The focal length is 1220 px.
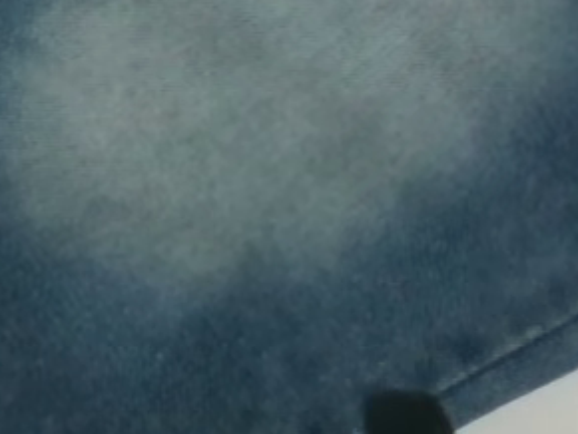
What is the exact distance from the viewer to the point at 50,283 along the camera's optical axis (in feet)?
0.782

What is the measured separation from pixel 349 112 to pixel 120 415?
0.078m

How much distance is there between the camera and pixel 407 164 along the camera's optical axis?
25.9 centimetres

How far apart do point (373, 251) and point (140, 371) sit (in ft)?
0.181

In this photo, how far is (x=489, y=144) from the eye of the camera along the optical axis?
10.43 inches

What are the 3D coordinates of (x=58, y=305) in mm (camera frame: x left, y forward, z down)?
(45, 239, 18)

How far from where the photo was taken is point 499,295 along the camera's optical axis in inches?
10.54

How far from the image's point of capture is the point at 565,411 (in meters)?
0.290

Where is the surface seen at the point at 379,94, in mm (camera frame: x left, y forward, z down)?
(-19, 256, -26)

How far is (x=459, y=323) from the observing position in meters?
0.266

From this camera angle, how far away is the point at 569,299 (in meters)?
0.273

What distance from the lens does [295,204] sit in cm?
25.3

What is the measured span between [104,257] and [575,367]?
0.376 ft

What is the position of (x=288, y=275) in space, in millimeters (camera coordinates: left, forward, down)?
(0, 254, 12)

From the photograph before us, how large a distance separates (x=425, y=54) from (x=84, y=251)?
0.083 meters

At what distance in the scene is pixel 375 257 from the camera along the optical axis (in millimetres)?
260

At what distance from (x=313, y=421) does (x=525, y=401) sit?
2.17 inches

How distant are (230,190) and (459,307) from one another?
0.057 metres
